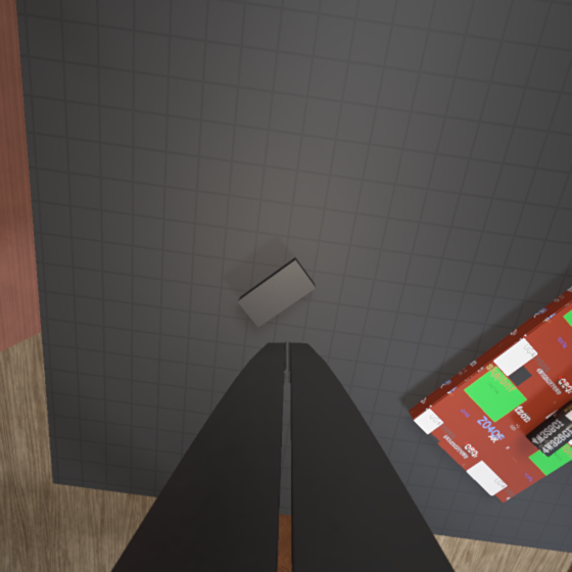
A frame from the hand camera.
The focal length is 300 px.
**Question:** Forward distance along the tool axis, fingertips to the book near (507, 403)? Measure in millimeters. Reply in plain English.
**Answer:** Along where the gripper points, the separation between its tips and the book near (507, 403) is 113 mm.

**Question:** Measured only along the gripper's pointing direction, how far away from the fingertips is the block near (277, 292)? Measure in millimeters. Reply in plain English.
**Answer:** The forward offset of the block near (277, 292) from the gripper's fingertips along the tool axis is 115 mm.

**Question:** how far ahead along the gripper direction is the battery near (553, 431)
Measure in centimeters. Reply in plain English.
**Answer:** Along where the gripper points, the separation between its tips and the battery near (553, 431) is 9.6 cm.

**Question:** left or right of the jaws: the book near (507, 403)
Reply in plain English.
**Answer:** With the gripper as reference, the book near (507, 403) sits to the right.

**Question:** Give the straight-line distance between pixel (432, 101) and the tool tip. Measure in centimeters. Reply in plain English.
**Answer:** The gap from the gripper tips to pixel (432, 101) is around 21.9 cm.

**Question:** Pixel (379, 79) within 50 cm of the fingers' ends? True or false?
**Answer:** true

